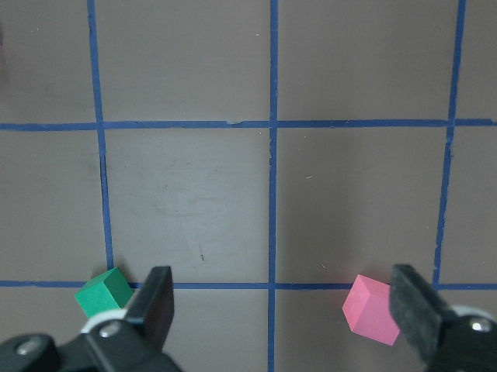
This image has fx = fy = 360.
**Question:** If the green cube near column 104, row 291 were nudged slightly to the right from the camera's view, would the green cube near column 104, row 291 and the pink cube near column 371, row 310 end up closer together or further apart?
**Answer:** closer together

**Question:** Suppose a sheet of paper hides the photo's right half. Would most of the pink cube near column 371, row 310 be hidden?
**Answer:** yes

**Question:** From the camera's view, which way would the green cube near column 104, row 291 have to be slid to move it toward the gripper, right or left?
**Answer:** right

